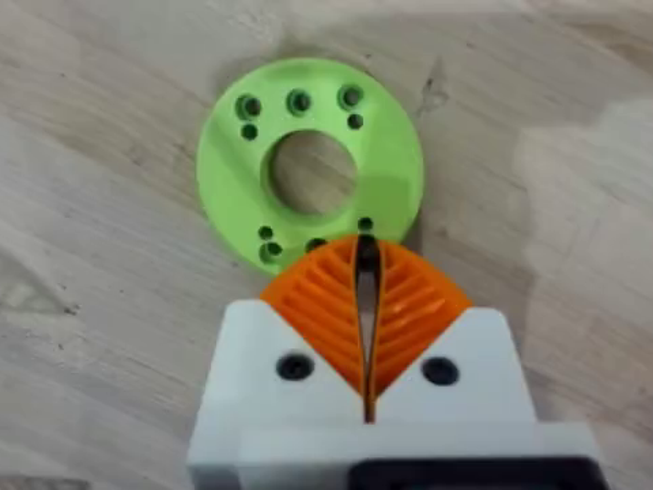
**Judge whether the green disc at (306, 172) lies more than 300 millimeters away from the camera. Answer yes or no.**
No.

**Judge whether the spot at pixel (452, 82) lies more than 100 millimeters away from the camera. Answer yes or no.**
Yes.

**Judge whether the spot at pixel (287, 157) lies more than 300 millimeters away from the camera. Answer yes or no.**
No.

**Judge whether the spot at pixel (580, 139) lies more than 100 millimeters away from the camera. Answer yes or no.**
Yes.

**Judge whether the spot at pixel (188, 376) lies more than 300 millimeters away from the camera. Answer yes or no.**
No.

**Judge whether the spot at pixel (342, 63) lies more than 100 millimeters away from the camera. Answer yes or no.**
Yes.

